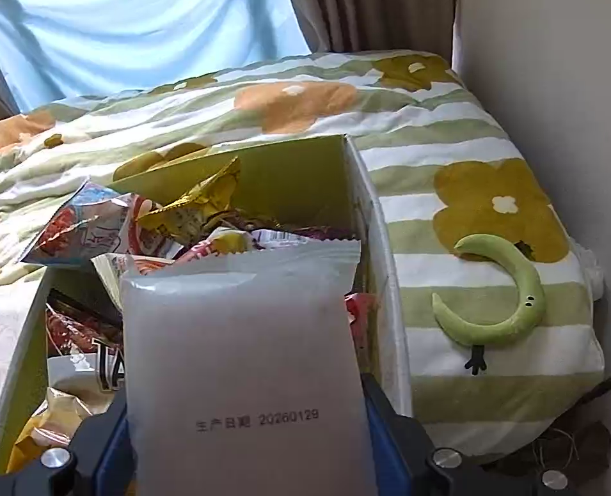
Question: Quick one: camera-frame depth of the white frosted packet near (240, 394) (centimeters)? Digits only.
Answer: 8.1

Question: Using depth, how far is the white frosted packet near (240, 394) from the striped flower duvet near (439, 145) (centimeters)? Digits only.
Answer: 76.8

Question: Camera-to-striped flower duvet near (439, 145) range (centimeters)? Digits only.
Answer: 75.0

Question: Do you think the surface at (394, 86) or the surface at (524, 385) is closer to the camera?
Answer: surface at (524, 385)

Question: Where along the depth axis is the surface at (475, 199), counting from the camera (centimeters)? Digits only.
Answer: 64.2

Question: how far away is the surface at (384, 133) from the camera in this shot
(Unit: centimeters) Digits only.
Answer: 79.5

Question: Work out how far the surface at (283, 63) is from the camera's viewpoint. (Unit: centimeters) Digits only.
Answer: 113.9

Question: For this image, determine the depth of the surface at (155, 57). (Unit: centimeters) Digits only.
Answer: 128.7

